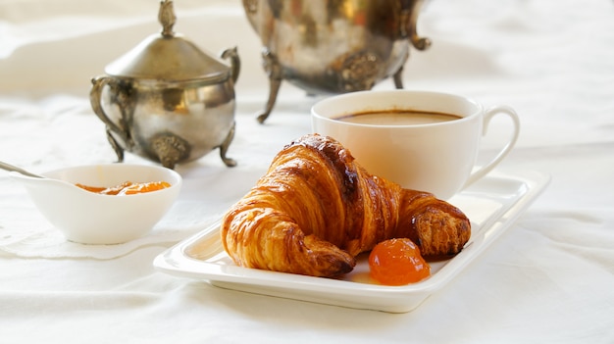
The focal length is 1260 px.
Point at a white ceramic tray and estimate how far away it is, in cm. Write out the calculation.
Location: (357, 286)
Edges: (154, 266), (548, 180)
Span in the image = √((548 − 154)² + (266 − 180)²) = 403 px
Actual span ≈ 22.2 cm
Distance = focal length × actual span ÷ span in the image = 1260 × 22.2 ÷ 403 = 69.4 cm
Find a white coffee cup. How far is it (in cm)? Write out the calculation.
Location: (415, 143)
Edges: (313, 120), (507, 153)
Span in the image = √((507 − 313)² + (153 − 120)²) = 197 px
Actual span ≈ 12.0 cm
Distance = focal length × actual span ÷ span in the image = 1260 × 12.0 ÷ 197 = 76.8 cm
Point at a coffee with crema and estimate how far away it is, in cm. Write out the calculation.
Location: (397, 118)
Edges: (334, 118), (460, 117)
Span in the image = √((460 − 334)² + (118 − 117)²) = 126 px
Actual span ≈ 8.2 cm
Distance = focal length × actual span ÷ span in the image = 1260 × 8.2 ÷ 126 = 82.0 cm
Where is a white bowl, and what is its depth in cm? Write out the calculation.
Location: (99, 207)
Edges: (32, 199), (174, 201)
Span in the image = √((174 − 32)² + (201 − 199)²) = 142 px
Actual span ≈ 8.6 cm
Distance = focal length × actual span ÷ span in the image = 1260 × 8.6 ÷ 142 = 76.3 cm
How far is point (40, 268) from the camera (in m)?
0.75
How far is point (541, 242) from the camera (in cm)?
77.4
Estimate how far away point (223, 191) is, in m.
0.91
